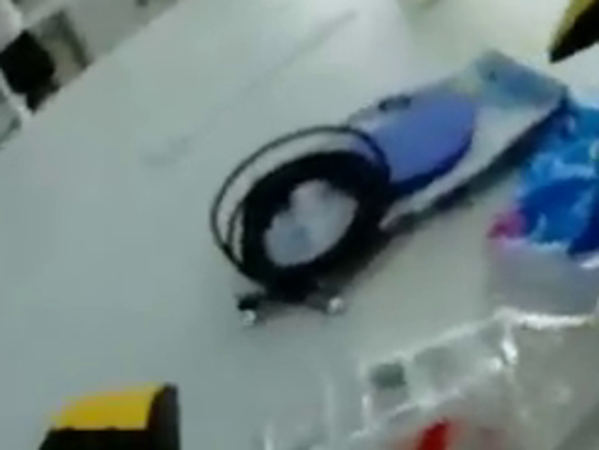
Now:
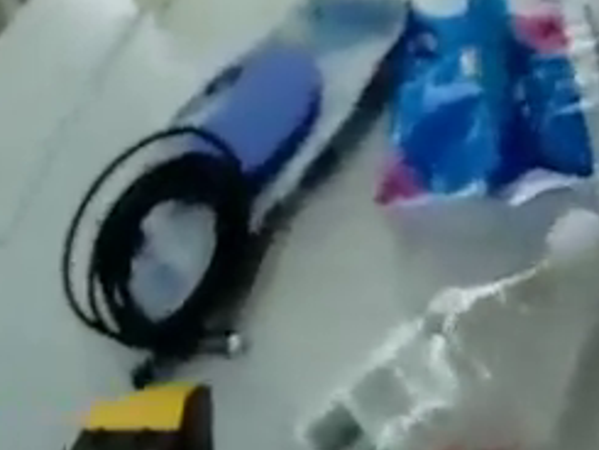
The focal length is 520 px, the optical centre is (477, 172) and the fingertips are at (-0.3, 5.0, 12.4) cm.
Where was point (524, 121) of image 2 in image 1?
out of view
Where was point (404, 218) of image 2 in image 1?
[500, 253]
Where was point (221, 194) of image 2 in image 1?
[365, 191]
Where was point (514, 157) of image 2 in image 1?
out of view
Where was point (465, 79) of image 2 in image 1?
[587, 163]
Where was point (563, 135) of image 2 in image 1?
out of view
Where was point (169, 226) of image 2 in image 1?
[315, 200]
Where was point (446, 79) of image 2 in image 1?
[572, 159]
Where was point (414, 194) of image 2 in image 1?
[515, 237]
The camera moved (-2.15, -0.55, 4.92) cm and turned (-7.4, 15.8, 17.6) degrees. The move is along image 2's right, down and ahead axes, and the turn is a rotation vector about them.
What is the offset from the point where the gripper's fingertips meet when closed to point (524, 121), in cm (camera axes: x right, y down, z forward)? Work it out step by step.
Same point in image 1: out of view, so can't triangulate
Estimated depth ≈ 21.6 cm
Right of the camera = (x − centre x) × depth / focal length = (524 − 477) × 21.6 / 520 = 2.0 cm
Down from the camera = (y − centre y) × depth / focal length = (121 − 172) × 21.6 / 520 = -2.1 cm
Offset = (right, down, depth) − fingertips = (2.0, -2.1, 21.6) − (-0.3, 5.0, 12.4) = (2.3, -7.1, 9.2) cm
Between the fingers? no
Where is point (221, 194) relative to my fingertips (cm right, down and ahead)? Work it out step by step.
Same point in image 1: (365, 191)
Lens distortion: too large to triangulate
Estimated depth ≈ 23.3 cm
Right of the camera ≈ -12.6 cm
Down from the camera ≈ 1.1 cm
Offset = (right, down, depth) − fingertips = (-12.6, 1.1, 23.3) − (-0.3, 5.0, 12.4) = (-12.3, -3.9, 10.9) cm
Between the fingers? no
